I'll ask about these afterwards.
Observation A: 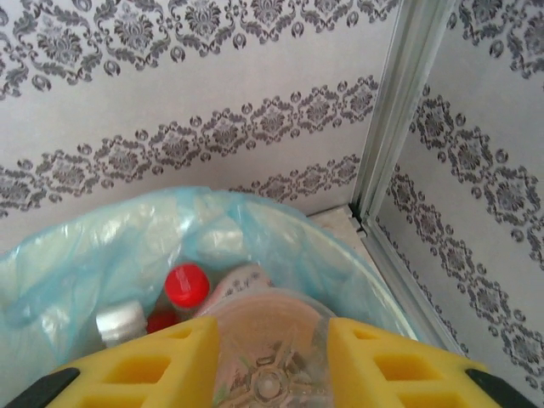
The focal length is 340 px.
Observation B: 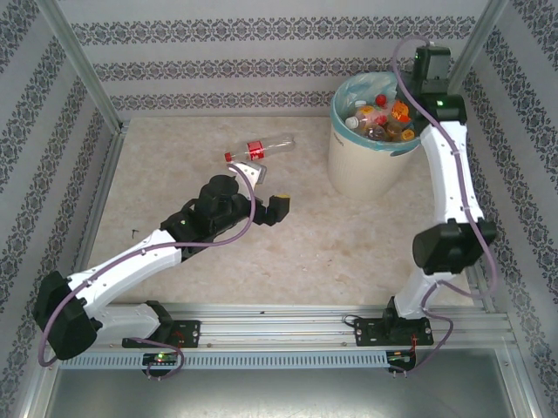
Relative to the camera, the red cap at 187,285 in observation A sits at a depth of 23 cm.
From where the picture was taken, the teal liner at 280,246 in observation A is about 22 cm away.
